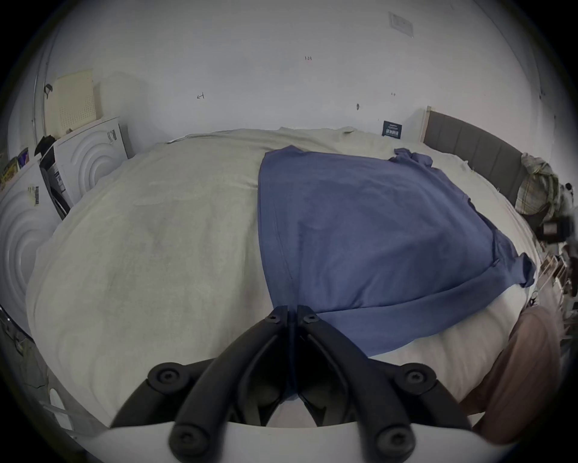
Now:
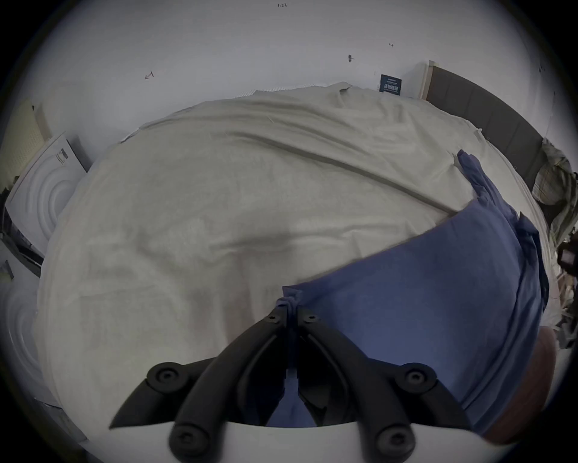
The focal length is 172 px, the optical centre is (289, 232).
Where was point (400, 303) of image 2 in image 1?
[342, 212]
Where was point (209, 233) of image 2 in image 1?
[246, 180]
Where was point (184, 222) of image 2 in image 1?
[233, 176]
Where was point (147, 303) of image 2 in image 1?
[200, 202]
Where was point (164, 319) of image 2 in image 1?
[210, 206]
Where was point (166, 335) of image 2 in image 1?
[209, 212]
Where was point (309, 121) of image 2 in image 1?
[312, 147]
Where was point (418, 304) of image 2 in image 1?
[355, 215]
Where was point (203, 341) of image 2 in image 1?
[232, 212]
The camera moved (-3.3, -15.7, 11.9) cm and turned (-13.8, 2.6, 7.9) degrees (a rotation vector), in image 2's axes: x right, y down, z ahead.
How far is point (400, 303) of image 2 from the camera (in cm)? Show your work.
In image 1: (342, 212)
Lens distortion: too large to triangulate
Depth ~ 11.5 cm
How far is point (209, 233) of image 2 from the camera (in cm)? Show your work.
In image 1: (246, 180)
Lens distortion: too large to triangulate
Depth ~ 15.7 cm
